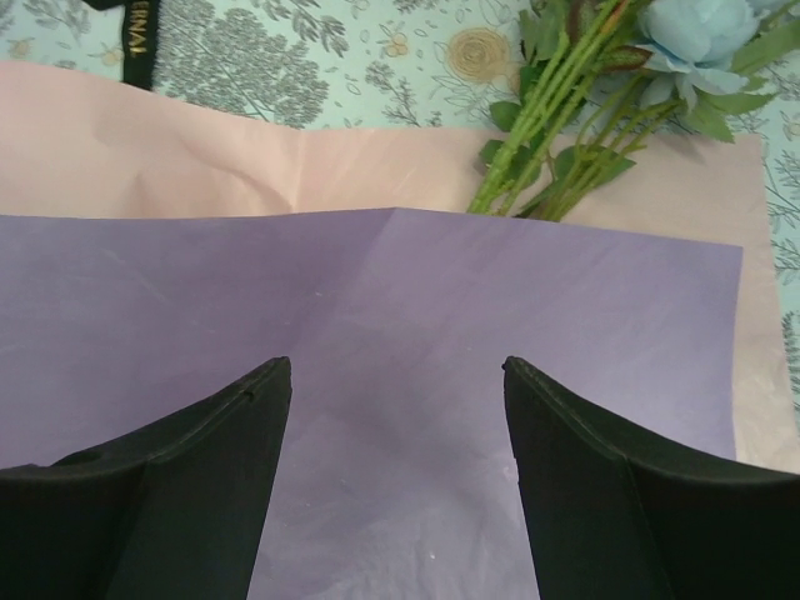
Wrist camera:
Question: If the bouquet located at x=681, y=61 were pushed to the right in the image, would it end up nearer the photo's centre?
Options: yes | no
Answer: no

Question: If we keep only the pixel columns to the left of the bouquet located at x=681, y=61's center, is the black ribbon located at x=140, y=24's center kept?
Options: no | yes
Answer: yes

